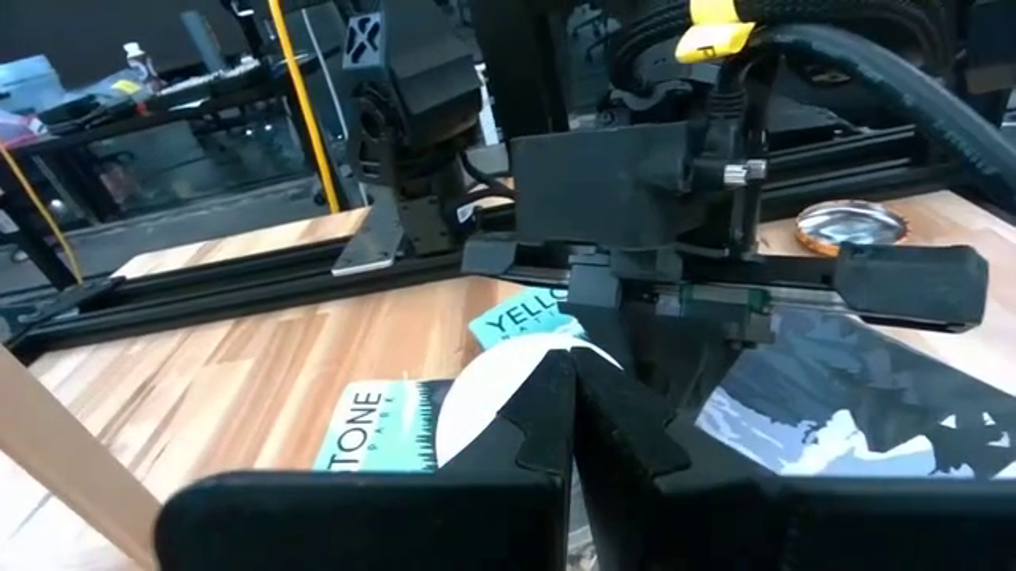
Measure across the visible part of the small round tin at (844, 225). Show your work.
Physical size: about 6.1 cm
Opposite edges: (796, 234), (899, 215)
Apparent size = sqrt((899 - 796)^2 + (234 - 215)^2) = 105 px
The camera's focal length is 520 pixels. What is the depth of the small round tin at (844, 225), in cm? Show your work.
Depth = focal length * physical size / apparent size = 520 * 6.1 / 105 = 30.2 cm
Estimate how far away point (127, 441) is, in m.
0.29
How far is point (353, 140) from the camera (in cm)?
34.9
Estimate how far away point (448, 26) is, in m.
0.32
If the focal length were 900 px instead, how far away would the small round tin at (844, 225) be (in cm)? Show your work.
Depth = focal length * physical size / apparent size = 900 * 6.1 / 105 = 52.3 cm
